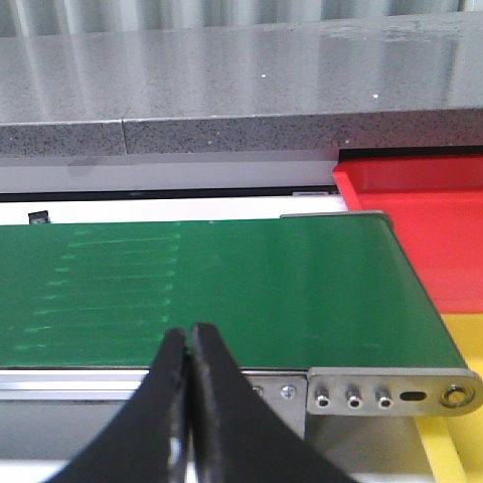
1. Does reaching the yellow plastic tray near (468, 448) mean moving the hand left or right? Answer in a sentence.
I'd say right.
2. How much more forward travel do the fingers need to be level with the yellow plastic tray near (468, 448)? Answer in a sentence.
It's 114 mm.
